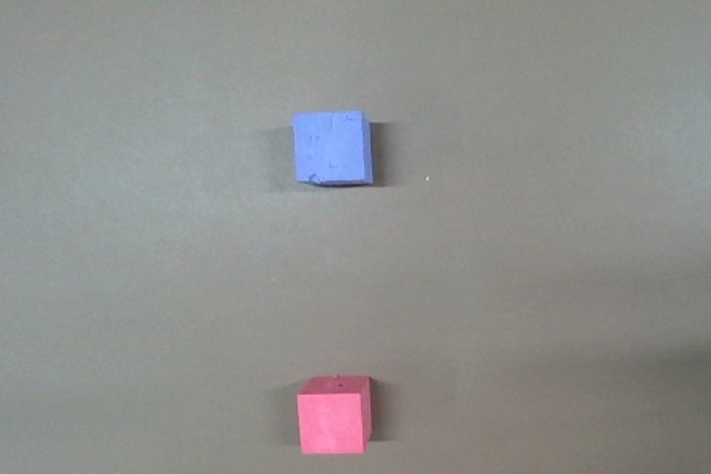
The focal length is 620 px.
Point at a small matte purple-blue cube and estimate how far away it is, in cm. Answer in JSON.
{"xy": [333, 140], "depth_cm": 53.3}
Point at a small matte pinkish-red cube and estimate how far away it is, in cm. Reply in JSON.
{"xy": [336, 425], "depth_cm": 57.6}
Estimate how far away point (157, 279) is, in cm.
61.4
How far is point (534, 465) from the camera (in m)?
0.644
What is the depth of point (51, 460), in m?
0.646
